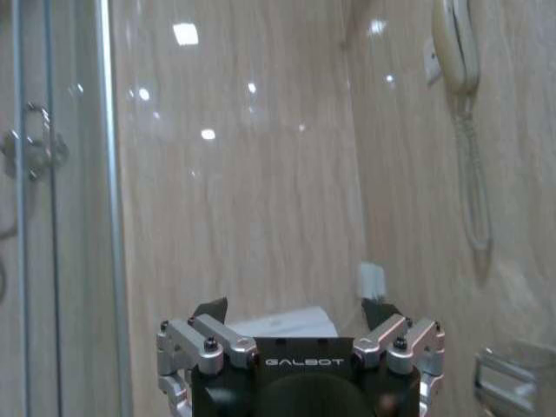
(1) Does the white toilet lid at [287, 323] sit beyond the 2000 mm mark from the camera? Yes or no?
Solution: no
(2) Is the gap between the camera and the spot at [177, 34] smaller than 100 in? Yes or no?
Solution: yes
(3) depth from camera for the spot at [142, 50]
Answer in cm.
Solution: around 119.6 cm
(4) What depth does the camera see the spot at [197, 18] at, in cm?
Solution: around 124.5 cm
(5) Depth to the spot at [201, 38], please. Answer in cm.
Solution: around 124.1 cm
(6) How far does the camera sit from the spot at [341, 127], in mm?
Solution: around 1313 mm
